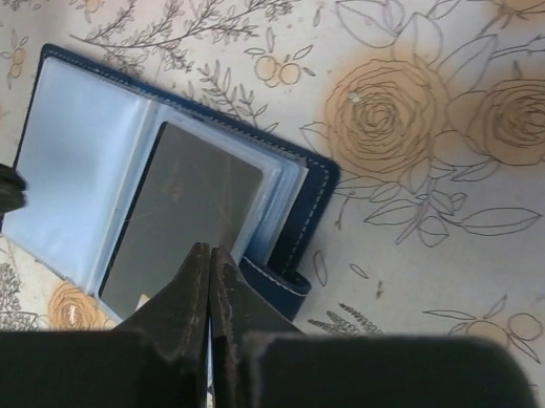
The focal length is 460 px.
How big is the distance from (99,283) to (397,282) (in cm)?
12.5

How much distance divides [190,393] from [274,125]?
0.444 ft

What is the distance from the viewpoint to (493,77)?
5.81 inches

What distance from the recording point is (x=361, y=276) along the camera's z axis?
0.164 metres

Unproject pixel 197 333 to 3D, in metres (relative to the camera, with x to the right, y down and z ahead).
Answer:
(-0.013, 0.022, 0.077)

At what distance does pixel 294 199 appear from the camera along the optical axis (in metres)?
0.165

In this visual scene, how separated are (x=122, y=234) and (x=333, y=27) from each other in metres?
0.118

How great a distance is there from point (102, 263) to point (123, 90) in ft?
0.253

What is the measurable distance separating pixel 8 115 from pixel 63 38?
0.057m

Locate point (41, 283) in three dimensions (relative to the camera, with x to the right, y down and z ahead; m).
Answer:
(-0.123, 0.043, 0.228)

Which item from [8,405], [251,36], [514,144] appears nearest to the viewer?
[8,405]

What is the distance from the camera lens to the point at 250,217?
0.165 metres

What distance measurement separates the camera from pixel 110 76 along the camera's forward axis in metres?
0.194

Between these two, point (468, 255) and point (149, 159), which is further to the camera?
point (149, 159)

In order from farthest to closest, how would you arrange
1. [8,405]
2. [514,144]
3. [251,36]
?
[251,36] > [514,144] > [8,405]

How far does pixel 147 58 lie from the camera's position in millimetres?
198

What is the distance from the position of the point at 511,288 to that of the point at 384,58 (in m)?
0.084

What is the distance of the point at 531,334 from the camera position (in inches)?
5.72

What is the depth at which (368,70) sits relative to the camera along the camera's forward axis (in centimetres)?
16.2

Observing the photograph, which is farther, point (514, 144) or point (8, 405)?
point (514, 144)

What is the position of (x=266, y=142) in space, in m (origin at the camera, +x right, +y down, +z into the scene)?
(-0.003, -0.023, 0.173)

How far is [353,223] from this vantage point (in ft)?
0.540

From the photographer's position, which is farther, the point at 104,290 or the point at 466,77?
the point at 104,290
